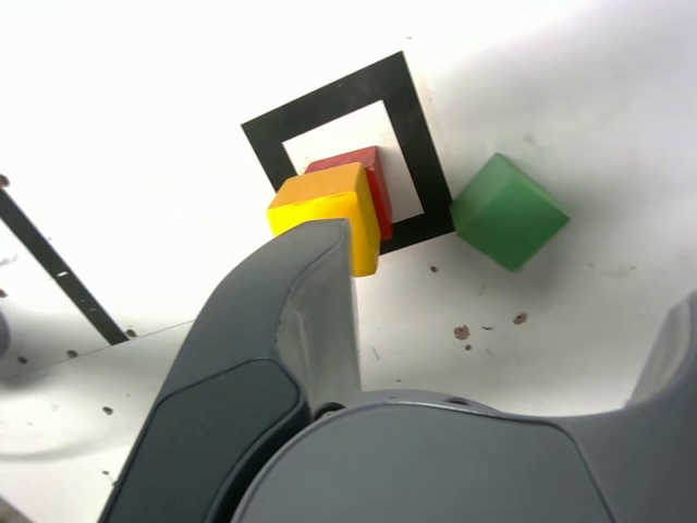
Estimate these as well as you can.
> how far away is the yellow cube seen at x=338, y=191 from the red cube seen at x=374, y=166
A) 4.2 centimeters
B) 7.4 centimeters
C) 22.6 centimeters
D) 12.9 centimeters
A
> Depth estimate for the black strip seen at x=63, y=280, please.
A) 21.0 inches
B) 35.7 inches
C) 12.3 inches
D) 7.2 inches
C
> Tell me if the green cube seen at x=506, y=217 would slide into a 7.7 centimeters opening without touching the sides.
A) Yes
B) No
A
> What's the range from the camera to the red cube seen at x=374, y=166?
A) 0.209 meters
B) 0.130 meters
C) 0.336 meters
A
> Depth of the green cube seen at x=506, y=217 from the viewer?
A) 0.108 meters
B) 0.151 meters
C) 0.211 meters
C
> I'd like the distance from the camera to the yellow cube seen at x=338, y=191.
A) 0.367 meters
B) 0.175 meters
B
